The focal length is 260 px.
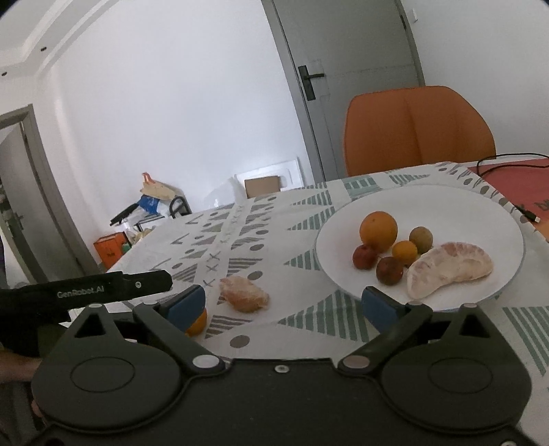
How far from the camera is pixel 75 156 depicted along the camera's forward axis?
6.125 feet

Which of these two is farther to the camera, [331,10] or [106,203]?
[106,203]

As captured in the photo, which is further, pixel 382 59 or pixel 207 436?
pixel 382 59

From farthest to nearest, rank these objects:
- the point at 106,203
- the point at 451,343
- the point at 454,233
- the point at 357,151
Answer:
1. the point at 106,203
2. the point at 357,151
3. the point at 454,233
4. the point at 451,343

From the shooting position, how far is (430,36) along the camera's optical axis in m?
0.95

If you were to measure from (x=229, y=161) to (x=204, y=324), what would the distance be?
5.363 feet

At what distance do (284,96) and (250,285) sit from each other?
4.956 feet

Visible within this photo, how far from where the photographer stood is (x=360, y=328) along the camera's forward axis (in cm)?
18.4

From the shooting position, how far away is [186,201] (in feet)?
6.32

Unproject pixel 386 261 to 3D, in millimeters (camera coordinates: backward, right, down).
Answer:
(-210, 91, 30)

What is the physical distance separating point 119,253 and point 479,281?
8.428 ft

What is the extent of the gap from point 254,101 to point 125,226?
139.3 centimetres

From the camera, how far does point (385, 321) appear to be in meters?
0.10

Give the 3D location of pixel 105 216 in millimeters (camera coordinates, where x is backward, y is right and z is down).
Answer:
(-2134, -1773, -108)

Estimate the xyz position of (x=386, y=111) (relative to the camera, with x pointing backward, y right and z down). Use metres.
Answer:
(-0.639, 0.298, -0.330)

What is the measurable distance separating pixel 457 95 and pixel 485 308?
28.25 inches

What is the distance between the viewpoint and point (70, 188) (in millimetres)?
1928

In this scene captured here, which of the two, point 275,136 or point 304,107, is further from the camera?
point 275,136

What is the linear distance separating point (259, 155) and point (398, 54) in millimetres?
1175

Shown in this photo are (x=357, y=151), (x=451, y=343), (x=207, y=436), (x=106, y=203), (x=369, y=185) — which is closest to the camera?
(x=207, y=436)

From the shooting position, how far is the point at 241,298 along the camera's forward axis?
0.782ft

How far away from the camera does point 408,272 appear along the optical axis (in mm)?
195

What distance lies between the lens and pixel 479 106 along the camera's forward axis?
0.81 m
